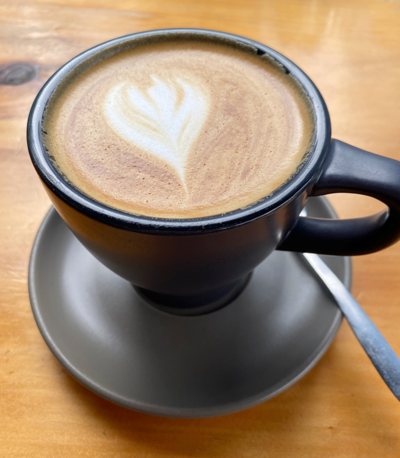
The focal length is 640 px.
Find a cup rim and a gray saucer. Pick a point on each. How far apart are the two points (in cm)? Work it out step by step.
Cup rim: at (166, 222), depth ≈ 19.9 cm
Gray saucer: at (180, 344), depth ≈ 25.2 cm
Gap in the image plane ≈ 4.8 cm
Depth gap = 25.2 − 19.9 = 5.3 cm
Distance = √(gap in the image plane² + depth gap²) = √(4.8² + 5.3²) = 7.2 cm
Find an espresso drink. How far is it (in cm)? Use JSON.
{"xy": [180, 128], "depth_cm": 24.4}
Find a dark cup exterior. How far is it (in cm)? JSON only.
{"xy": [180, 239], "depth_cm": 20.1}
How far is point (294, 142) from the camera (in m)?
0.233
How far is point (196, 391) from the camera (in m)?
0.236
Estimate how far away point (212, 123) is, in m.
0.241
